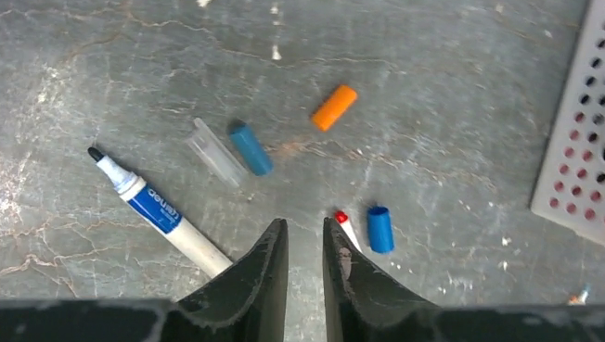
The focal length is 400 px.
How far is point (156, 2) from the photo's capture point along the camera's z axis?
0.664ft

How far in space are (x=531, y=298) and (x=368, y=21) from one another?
0.32m

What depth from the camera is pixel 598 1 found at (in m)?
0.32

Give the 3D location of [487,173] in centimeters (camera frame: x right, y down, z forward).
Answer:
(15.2, 0.2, 32.6)

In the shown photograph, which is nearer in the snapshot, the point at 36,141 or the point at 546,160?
the point at 36,141

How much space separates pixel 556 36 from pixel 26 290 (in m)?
0.41

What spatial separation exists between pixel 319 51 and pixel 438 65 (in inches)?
3.67

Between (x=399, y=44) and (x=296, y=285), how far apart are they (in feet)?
0.58

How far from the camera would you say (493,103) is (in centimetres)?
31.0

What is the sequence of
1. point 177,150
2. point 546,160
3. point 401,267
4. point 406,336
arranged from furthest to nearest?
point 546,160 > point 401,267 > point 177,150 > point 406,336

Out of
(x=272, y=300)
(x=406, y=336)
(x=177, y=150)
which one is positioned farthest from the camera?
(x=177, y=150)

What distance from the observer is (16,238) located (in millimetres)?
201

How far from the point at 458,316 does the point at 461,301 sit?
1.172 feet

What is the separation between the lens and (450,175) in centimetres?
30.9

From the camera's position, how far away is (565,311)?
0.03 m

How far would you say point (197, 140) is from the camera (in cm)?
21.9

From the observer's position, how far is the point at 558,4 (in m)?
0.32

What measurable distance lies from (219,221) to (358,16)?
0.500 feet

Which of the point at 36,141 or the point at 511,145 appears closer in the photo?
the point at 36,141

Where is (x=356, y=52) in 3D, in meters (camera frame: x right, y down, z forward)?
(0.034, -0.075, 0.253)

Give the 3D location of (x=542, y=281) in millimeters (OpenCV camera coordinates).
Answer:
(240, 111, 392)

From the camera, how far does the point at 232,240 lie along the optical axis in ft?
0.81

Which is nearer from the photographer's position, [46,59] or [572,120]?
[46,59]
